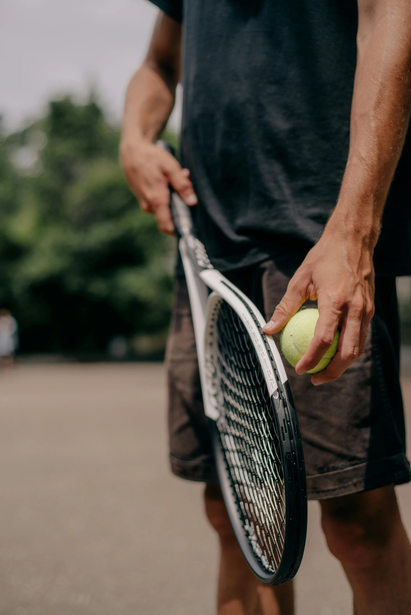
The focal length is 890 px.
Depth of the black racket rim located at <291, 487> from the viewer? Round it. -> 81 centimeters
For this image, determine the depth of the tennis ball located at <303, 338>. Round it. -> 86 centimeters
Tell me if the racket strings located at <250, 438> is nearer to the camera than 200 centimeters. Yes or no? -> yes
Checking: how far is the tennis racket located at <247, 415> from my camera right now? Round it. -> 98 centimeters
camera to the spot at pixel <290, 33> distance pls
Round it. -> 97 centimeters
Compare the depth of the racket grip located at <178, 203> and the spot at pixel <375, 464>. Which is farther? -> the racket grip located at <178, 203>
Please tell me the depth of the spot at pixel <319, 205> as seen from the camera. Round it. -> 97 centimeters
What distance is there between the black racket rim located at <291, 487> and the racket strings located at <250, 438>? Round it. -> 17 centimeters
